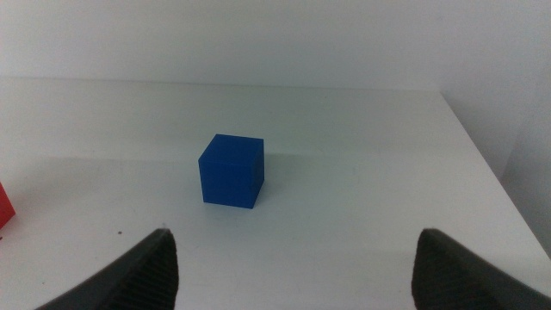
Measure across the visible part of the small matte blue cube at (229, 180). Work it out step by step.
Physical size ≈ 6.9 cm
Edge pixels: (227, 205), (234, 136)
Size in pixels = √((234 − 227)² + (205 − 136)²) = 69 px
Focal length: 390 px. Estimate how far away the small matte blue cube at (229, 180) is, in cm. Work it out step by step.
Depth = focal length × physical size / size in pixels = 390 × 6.9 / 69 = 39.0 cm
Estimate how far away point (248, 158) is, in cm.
36.0
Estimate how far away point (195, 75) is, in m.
0.650
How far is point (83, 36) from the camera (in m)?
0.627
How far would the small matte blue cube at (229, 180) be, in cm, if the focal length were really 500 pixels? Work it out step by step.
Depth = focal length × physical size / size in pixels = 500 × 6.9 / 69 = 50.0 cm
